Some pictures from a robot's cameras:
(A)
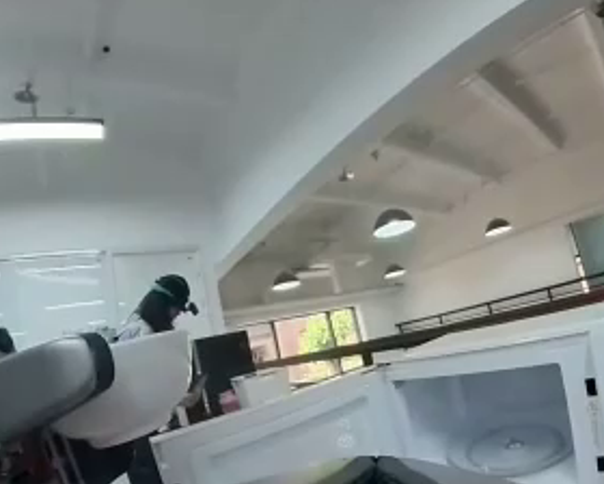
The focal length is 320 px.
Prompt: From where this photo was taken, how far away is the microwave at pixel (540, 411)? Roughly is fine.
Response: about 0.5 meters

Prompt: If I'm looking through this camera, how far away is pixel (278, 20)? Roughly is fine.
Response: about 2.8 meters

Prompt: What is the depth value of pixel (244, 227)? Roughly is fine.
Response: about 3.4 meters

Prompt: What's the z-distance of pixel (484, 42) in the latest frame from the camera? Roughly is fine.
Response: about 1.3 meters

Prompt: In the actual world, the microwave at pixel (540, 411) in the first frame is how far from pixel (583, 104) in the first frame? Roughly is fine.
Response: about 6.2 meters

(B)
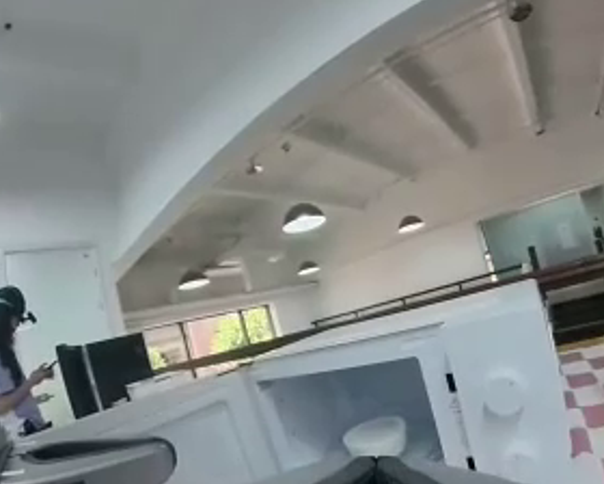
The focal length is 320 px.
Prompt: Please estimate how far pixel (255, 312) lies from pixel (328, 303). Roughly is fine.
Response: about 1.7 meters

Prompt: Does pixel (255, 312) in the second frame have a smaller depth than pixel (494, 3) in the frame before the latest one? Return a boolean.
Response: false

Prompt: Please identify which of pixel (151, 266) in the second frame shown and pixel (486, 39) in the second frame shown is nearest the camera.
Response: pixel (486, 39) in the second frame shown

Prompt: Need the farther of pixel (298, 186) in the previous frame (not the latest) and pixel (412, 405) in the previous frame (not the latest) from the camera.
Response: pixel (298, 186) in the previous frame (not the latest)

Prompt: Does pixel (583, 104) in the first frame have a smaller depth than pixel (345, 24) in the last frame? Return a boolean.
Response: false

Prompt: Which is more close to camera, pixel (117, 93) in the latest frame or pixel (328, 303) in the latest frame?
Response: pixel (117, 93) in the latest frame

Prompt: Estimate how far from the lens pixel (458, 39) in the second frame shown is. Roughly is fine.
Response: about 3.5 meters

